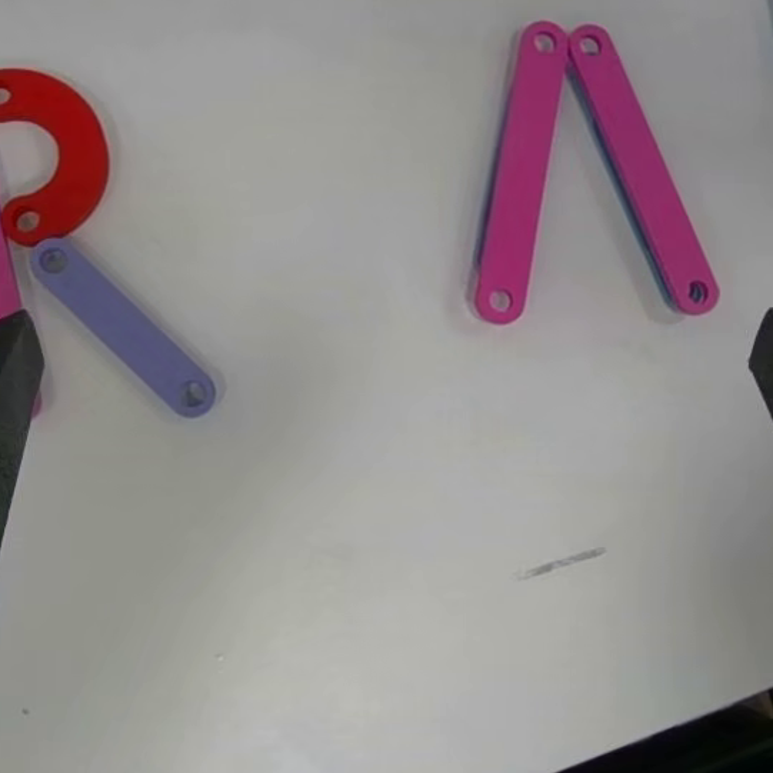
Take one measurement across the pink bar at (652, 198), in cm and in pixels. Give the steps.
True span ≈ 13.2 cm
Endpoints: (578, 27), (701, 312)
Apparent span = √((701 - 578)² + (312 - 27)²) = 310 px
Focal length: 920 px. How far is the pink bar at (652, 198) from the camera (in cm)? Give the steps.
Depth = focal length × true span / apparent span = 920 × 13.2 / 310 = 39.2 cm
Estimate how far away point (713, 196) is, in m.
0.399
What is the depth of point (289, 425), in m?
0.354
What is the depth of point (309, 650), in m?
0.342
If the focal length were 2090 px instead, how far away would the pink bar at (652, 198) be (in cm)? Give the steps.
Depth = focal length × true span / apparent span = 2090 × 13.2 / 310 = 89.0 cm
